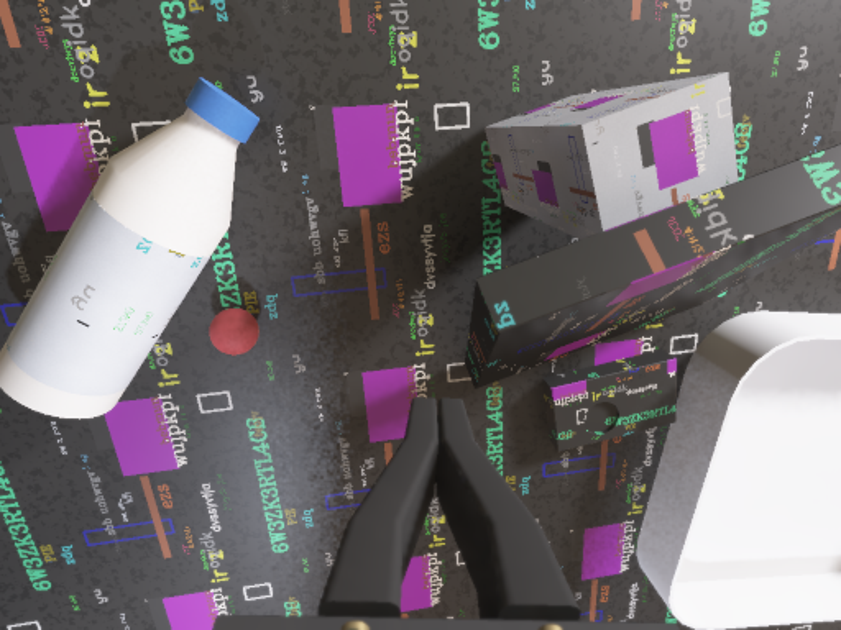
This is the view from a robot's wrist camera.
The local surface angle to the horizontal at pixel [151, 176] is 29°.
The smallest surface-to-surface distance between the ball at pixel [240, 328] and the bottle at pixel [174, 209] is 2.0 cm.
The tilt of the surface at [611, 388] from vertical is 90°.
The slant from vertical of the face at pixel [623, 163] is 90°.
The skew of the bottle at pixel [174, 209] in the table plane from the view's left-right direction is 53°.
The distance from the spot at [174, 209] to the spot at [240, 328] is 7.8 cm.
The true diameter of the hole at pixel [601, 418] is 2.5 cm.
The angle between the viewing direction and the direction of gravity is 21°.
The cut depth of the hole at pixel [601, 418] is 0.3 cm.
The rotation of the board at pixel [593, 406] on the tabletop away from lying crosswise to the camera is 10°.
